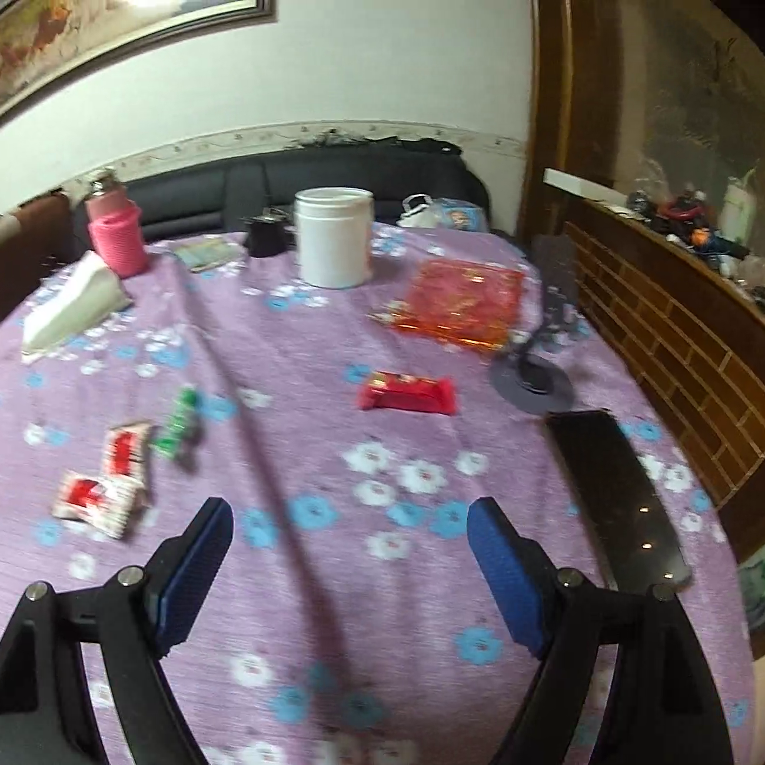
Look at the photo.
Q: Toward the wooden sideboard @ (636, 293): does the red foil packet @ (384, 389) go closer to the camera or farther from the camera?
A: farther
Q: In terms of the image's left and right, which way does the red foil packet go to reach the wooden sideboard @ (636, 293)?
A: right
Q: Is the red foil packet too wide for a parallel gripper with a 11 mm stroke?
A: Yes
